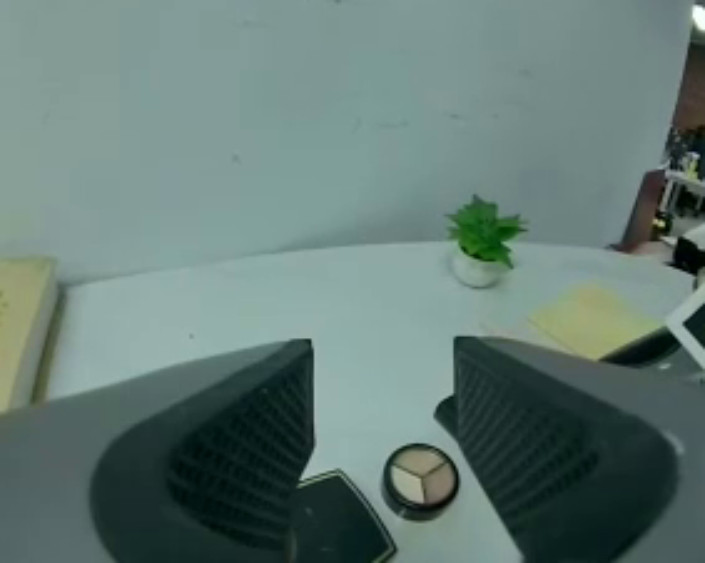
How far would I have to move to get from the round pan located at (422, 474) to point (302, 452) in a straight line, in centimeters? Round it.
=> Best guess: 17cm.
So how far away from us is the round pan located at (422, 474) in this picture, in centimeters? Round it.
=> Around 25cm.
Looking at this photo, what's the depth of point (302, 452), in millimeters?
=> Around 111mm.
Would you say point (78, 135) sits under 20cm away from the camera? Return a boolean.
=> false
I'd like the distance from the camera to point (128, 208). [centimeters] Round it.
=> I'd estimate 36cm.
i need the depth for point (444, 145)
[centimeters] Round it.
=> Approximately 55cm.
